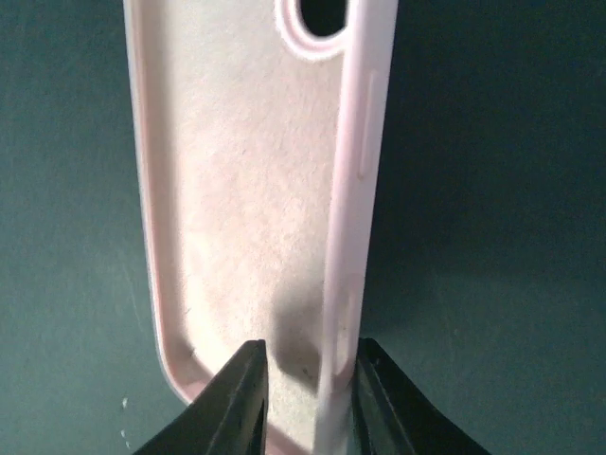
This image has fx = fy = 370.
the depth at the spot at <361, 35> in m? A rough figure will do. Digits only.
0.07

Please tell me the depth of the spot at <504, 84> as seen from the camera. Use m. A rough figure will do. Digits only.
0.09

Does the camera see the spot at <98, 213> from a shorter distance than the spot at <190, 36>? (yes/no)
no

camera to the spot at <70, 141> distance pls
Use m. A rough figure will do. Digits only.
0.13

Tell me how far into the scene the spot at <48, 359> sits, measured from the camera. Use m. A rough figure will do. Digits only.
0.18

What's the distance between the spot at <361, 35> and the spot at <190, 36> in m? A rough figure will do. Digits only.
0.05

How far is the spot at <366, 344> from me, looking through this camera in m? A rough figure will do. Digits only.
0.08

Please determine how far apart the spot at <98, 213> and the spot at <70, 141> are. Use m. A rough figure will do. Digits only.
0.03

